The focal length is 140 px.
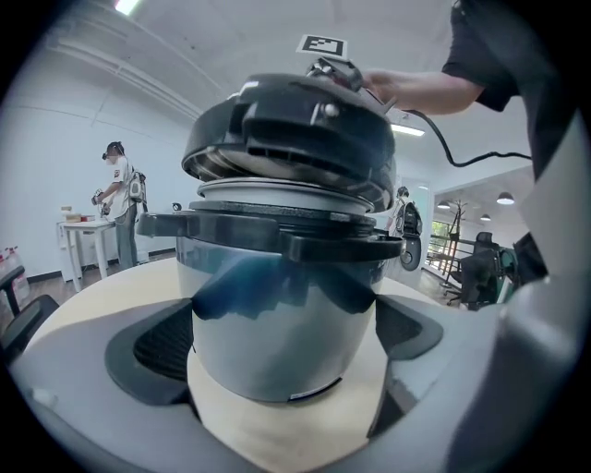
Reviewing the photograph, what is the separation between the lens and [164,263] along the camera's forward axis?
406 millimetres

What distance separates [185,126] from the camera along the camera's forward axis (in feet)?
6.493

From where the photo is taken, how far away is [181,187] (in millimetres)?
2325

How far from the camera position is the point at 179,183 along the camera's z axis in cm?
226.4

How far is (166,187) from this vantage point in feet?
6.598

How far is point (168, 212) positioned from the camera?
84.41 inches

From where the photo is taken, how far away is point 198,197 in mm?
2782

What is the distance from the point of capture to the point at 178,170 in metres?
2.172

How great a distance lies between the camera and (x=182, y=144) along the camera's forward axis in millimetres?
2073
